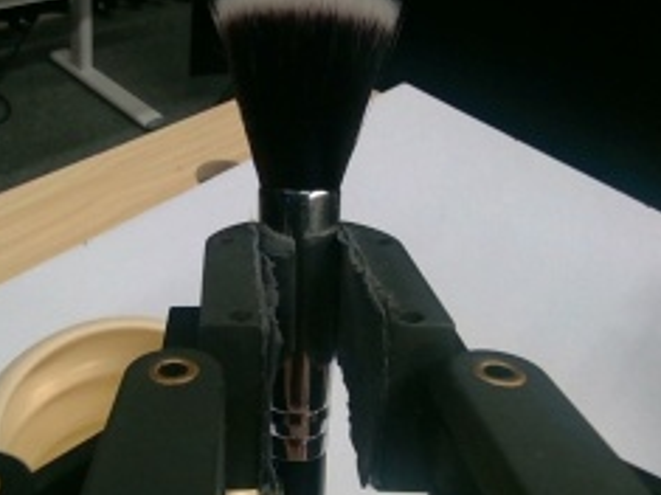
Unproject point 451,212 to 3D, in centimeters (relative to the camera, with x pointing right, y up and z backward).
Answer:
(9.3, 2.8, -49.9)

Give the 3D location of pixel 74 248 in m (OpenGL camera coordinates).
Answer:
(-0.163, -0.001, -0.372)

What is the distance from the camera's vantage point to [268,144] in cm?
8.3

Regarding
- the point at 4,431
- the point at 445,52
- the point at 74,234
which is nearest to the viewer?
the point at 4,431

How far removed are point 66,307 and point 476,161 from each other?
1.245 feet

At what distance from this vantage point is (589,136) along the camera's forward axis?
2.712 feet

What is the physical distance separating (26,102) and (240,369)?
1.910m

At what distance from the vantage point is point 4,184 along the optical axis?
4.708 feet

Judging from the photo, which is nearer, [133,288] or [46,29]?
[133,288]

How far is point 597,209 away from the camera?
0.549 meters

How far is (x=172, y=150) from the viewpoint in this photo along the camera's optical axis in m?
0.511

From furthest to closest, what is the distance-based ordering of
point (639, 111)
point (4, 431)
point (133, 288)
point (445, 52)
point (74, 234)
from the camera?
point (445, 52) → point (639, 111) → point (74, 234) → point (133, 288) → point (4, 431)

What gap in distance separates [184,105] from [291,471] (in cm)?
190.8

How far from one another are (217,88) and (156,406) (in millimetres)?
2050

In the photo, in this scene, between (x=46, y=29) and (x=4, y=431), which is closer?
(x=4, y=431)

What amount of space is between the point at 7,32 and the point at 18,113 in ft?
1.769

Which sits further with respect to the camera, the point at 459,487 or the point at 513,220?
the point at 513,220

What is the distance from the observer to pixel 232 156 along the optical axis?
1.714 ft

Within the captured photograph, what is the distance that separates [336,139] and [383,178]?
43.2 centimetres

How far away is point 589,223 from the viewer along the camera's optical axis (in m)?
0.532

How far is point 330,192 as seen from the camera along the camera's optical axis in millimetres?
89

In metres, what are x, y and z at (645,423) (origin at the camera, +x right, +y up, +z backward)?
(0.181, -0.102, -0.385)

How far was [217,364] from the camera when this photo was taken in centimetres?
6.8
